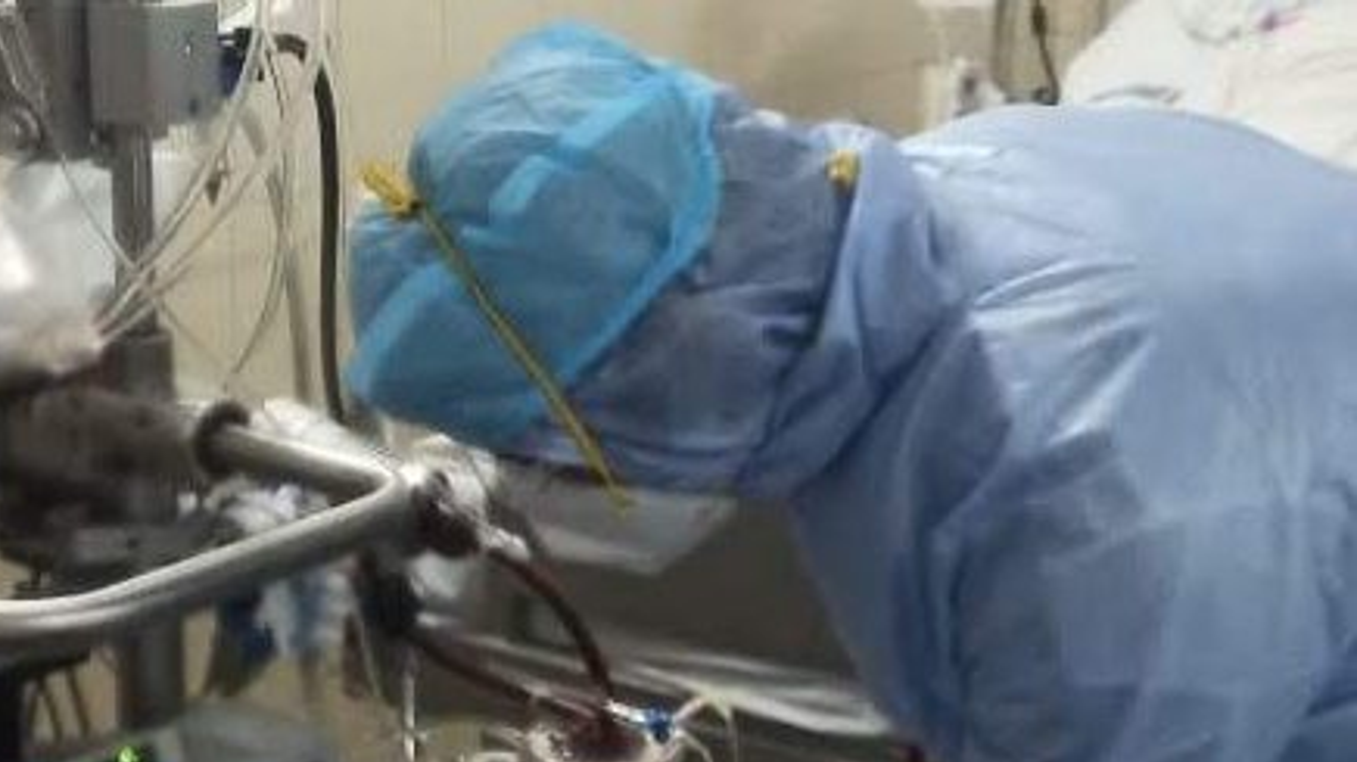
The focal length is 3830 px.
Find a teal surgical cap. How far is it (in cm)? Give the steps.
Pixel: (533, 231)
Opposite edges: (387, 412), (667, 66)
Size in pixels = sqrt((667 - 387)**2 + (412 - 66)**2) = 445 px
Real size ~ 24.8 cm
Depth = focal length * real size / size in pixels = 3830 * 24.8 / 445 = 213.4 cm
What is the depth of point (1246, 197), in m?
2.261
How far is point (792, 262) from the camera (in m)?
2.132
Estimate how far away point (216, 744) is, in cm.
229.0
